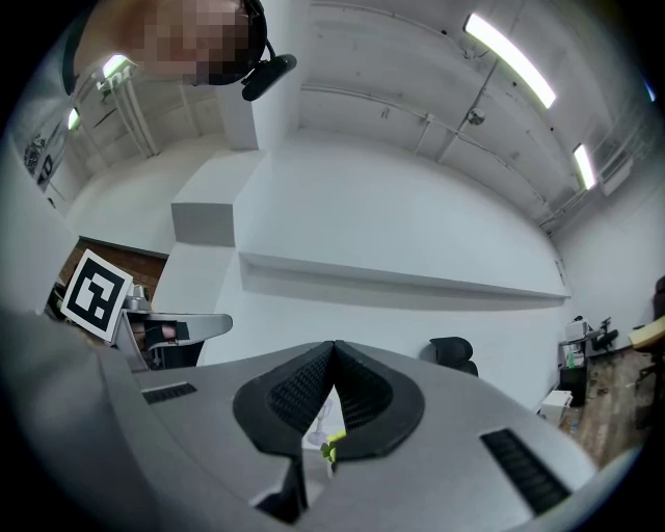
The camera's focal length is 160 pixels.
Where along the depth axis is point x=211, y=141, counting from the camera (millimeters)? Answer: Close to 1233 millimeters.
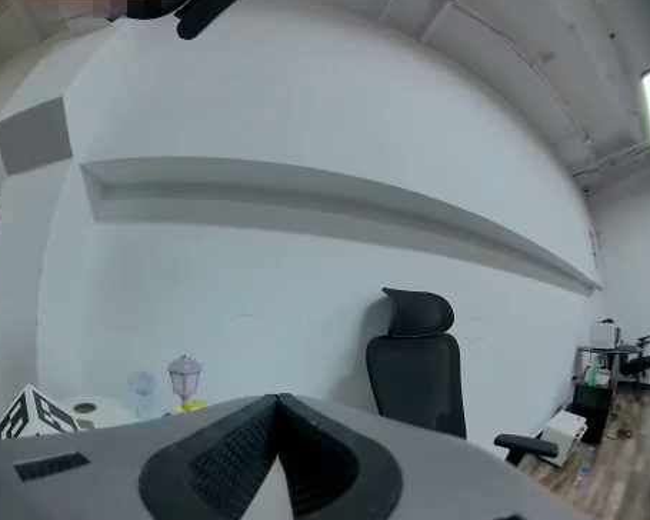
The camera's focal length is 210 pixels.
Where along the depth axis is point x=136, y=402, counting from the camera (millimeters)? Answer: Close to 321 millimeters.
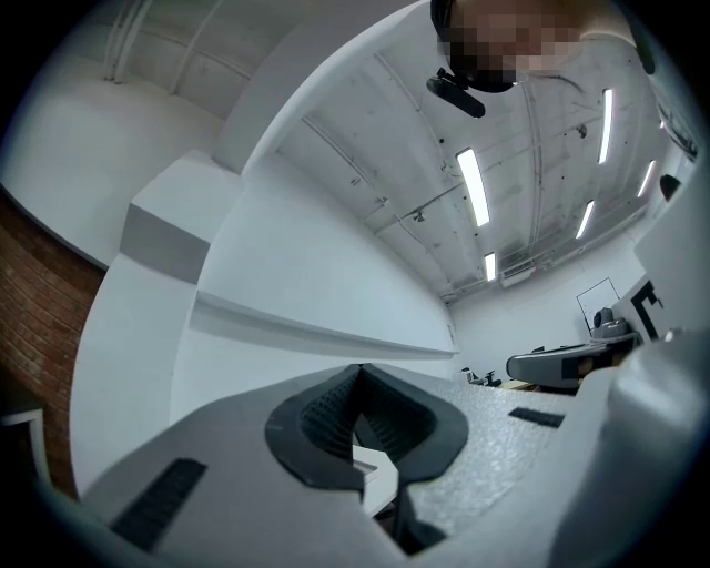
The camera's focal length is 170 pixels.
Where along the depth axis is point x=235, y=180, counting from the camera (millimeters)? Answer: Close to 735 millimeters.
